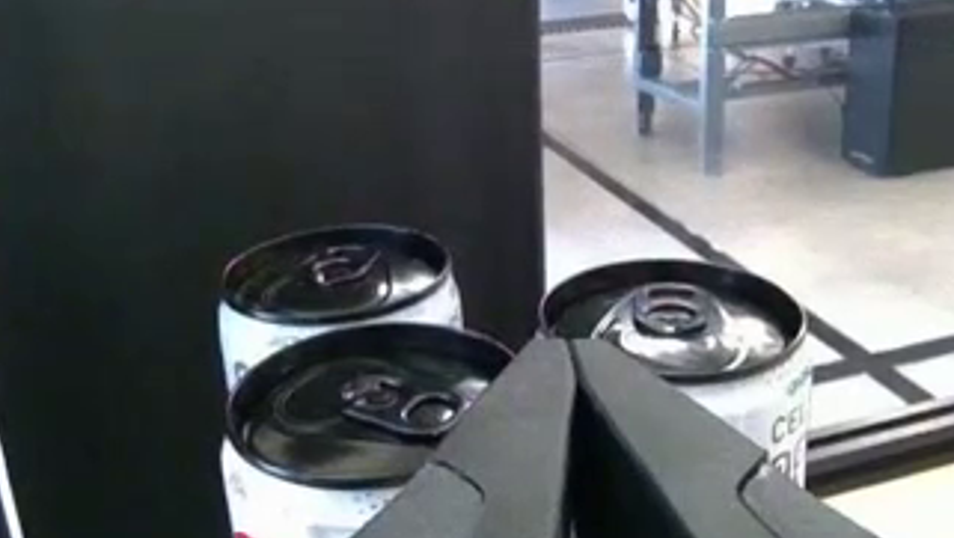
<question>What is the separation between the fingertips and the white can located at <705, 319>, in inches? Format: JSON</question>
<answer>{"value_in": 3.8}</answer>
